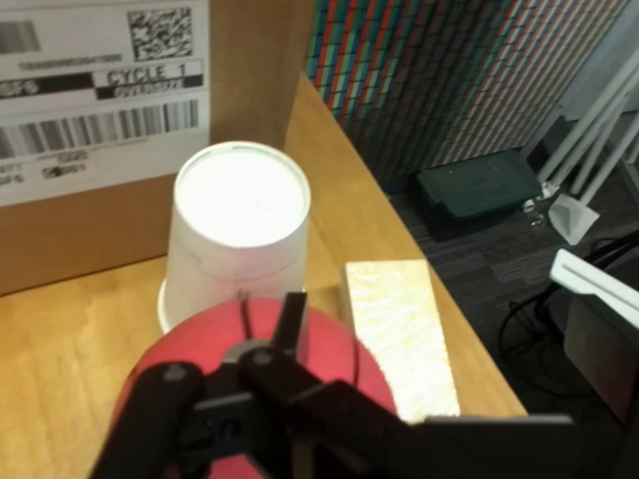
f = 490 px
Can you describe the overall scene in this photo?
A black gripper with a rounded red object behind it reaches over a light wooden table. On the table are an upside-down white cup, a pale rectangular block and a cardboard box with a shipping label. Beyond the table edge are a dark floor, a dark green object, some cables and a panel with colourful stripes.
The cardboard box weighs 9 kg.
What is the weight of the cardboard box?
The cardboard box weighs 9 kg.
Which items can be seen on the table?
A cardboard box, a white cup, a pale block and a rounded red object
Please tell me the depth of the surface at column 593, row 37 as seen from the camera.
From where the picture was taken, the surface at column 593, row 37 is about 1.232 meters away.
